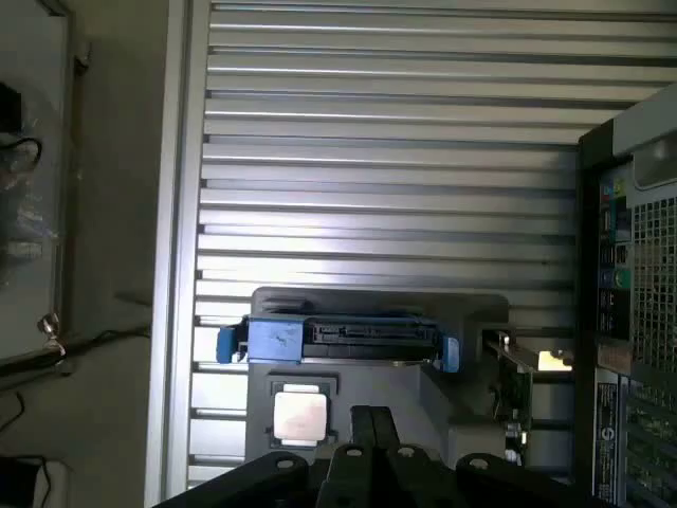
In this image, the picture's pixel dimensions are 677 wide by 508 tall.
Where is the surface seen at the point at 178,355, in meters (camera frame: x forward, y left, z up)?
(0.360, 0.138, -0.083)

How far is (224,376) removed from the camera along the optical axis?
358 millimetres

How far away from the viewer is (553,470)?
1.149 feet

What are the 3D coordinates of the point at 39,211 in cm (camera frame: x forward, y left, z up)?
(110.4, 79.8, 12.8)

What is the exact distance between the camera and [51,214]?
1.10 metres

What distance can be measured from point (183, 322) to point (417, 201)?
0.23 m

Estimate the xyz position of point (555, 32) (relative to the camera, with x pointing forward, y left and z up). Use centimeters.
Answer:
(36.6, -19.4, 20.1)

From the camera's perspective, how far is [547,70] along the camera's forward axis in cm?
36.4

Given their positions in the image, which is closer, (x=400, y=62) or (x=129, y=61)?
(x=400, y=62)

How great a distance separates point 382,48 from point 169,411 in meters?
0.37

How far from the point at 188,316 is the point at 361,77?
25.9cm

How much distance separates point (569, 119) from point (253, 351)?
0.34 m

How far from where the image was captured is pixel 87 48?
4.084 ft

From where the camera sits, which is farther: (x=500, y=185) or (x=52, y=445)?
(x=52, y=445)

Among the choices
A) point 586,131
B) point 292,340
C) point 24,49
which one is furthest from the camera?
point 24,49

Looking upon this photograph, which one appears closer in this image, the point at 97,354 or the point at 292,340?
the point at 292,340

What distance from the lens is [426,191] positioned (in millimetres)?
364

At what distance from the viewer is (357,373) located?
350 mm

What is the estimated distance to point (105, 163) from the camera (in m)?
1.23

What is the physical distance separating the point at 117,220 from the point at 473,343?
1.19 m

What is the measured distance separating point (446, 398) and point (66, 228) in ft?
4.09

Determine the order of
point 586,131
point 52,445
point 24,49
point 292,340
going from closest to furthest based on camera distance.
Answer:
1. point 292,340
2. point 586,131
3. point 24,49
4. point 52,445

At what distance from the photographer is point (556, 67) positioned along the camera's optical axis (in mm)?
364
